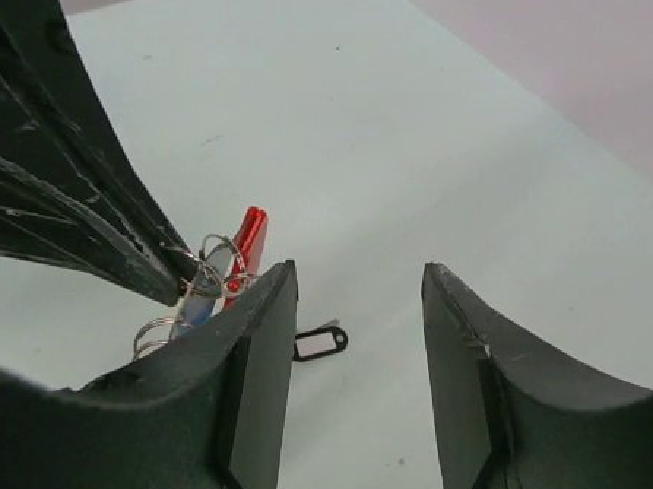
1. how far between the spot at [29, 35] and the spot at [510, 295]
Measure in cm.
It's about 45 cm.
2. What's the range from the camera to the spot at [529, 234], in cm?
Estimated at 56 cm.
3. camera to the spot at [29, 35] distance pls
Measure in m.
0.14 m from the camera.
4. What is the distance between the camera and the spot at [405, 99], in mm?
Approximately 650 mm.
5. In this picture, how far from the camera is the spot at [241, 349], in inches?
Approximately 4 in.
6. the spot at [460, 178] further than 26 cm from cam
Yes.
